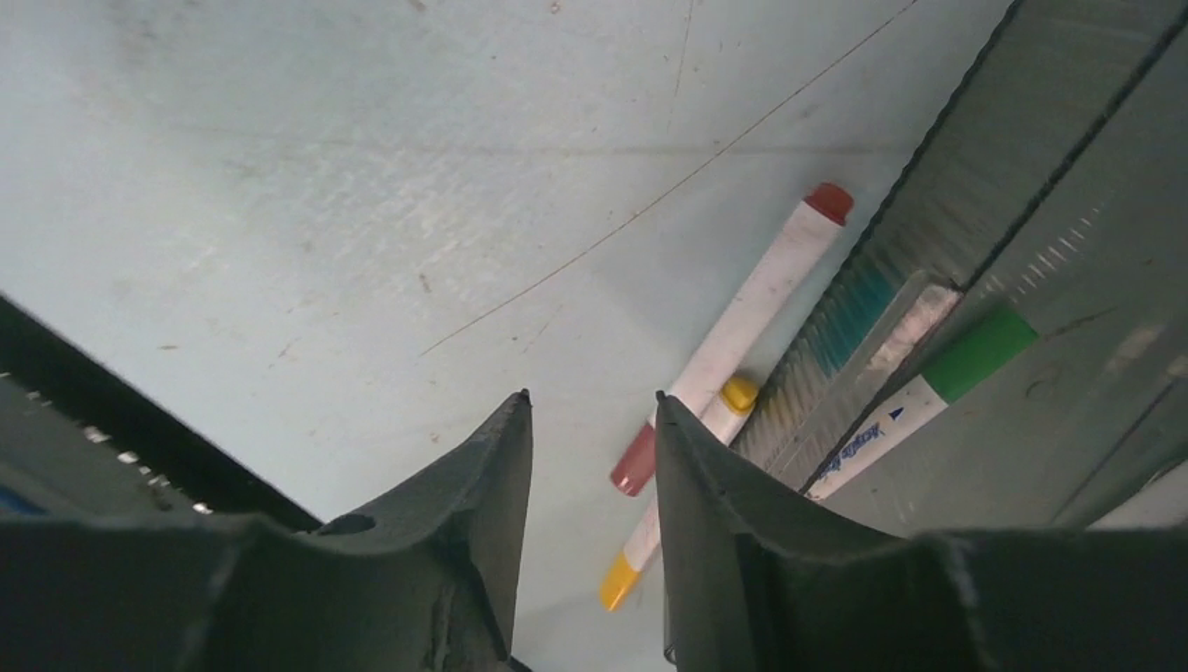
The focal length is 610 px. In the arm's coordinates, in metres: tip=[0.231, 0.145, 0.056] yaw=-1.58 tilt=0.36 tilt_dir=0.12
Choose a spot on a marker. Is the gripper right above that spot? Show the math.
Marker: at (814, 224)
Where the gripper would land: (600, 316)
Error right in the picture ≈ 0.058 m
Error up in the picture ≈ 0.035 m
Picture right, in the arm's axes = (cos(yaw), sin(yaw)) = (cos(-1.58), sin(-1.58)) = (-0.009, -1.000)
Picture up, in the arm's axes = (-sin(yaw), cos(yaw)) = (1.000, -0.009)
Move = error right * picture right + error up * picture up = 0.058 * (-0.009, -1.000) + 0.035 * (1.000, -0.009) = (0.034, -0.058) m
Target = tip + move = (0.231, 0.145) + (0.034, -0.058) = (0.265, 0.087) m
Length of the move = sqrt(0.034^2 + (-0.058)^2) = 0.067 m
Lined up (within 0.02 m)? 0.067 >= 0.02, so no
